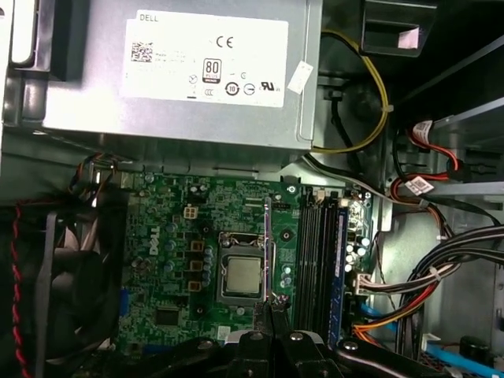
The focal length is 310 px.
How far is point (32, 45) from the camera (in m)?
0.136
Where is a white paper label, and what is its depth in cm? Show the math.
Location: (186, 57)
Opposite edges: (124, 52), (285, 64)
Size in pixels = √((285 - 124)² + (64 - 52)²) = 161 px
Physical size ≈ 7.7 cm
Depth = focal length × physical size / size in pixels = 310 × 7.7 / 161 = 14.8 cm
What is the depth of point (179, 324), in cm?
28.7
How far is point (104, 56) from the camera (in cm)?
14.8
